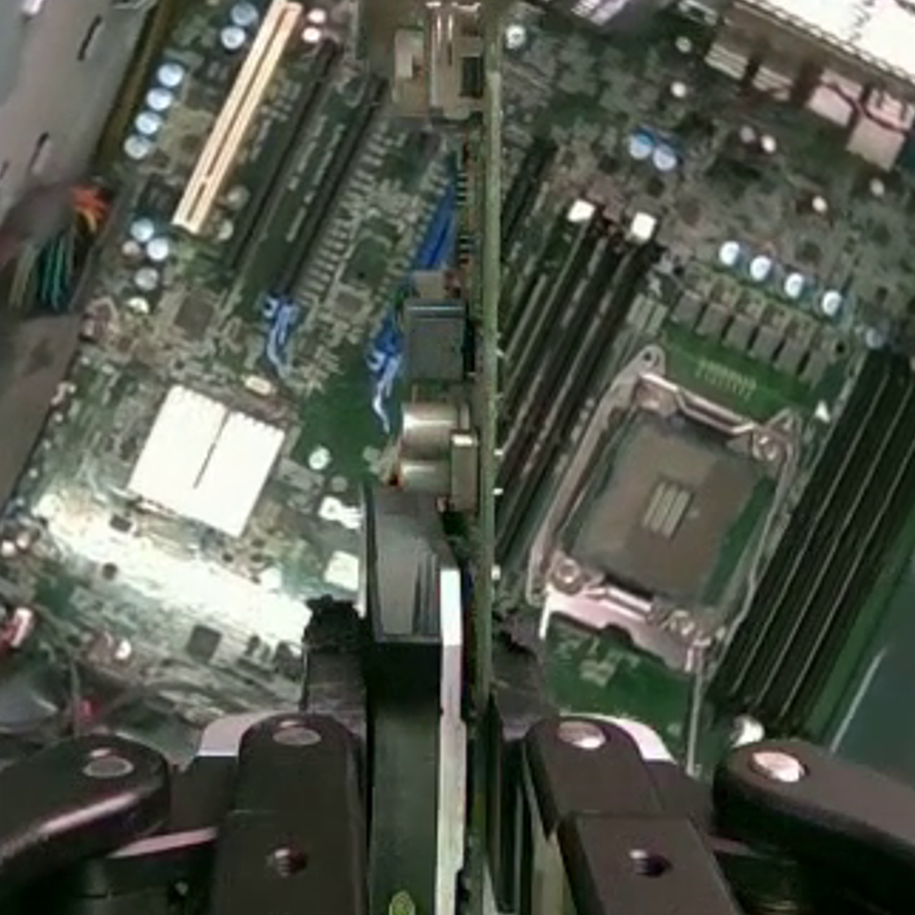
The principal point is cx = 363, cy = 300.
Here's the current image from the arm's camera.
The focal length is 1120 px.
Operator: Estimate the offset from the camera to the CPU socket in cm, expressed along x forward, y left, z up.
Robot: (40.2, -11.1, -6.9)
